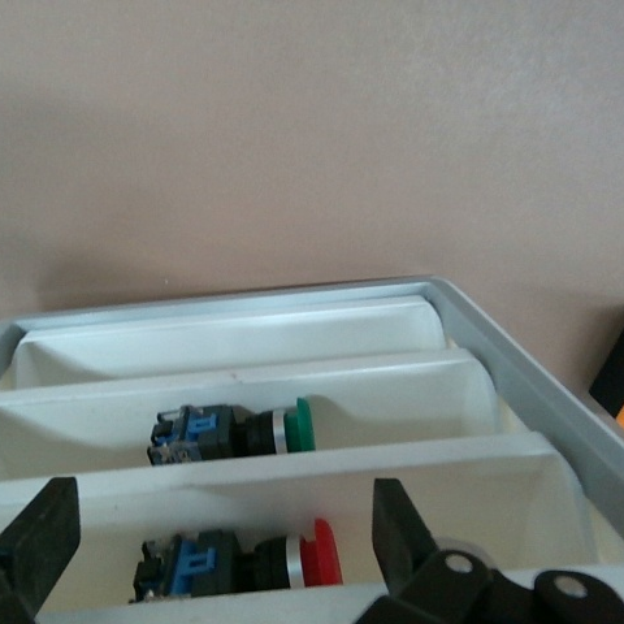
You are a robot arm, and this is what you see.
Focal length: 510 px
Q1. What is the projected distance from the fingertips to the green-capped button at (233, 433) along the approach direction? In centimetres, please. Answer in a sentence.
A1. Moving straight along its axis, the tool tip reaches the level of the green-capped button at (233, 433) after 7.6 cm.

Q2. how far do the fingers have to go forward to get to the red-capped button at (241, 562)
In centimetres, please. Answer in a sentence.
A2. Looking down the gripper's axis, the fingertips are behind the red-capped button at (241, 562) by 2.4 cm.

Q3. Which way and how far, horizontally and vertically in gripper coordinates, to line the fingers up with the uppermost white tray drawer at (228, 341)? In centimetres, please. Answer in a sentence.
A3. The in-plane displacement from the gripper axis to the uppermost white tray drawer at (228, 341) amounts to 0.8 cm to the left and 3.5 cm up.

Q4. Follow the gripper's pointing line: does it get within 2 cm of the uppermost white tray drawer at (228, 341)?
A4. No

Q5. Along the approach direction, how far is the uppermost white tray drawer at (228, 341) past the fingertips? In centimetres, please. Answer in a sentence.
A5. In the gripper's forward direction, the gap from the tips to the uppermost white tray drawer at (228, 341) measures 14.9 cm.

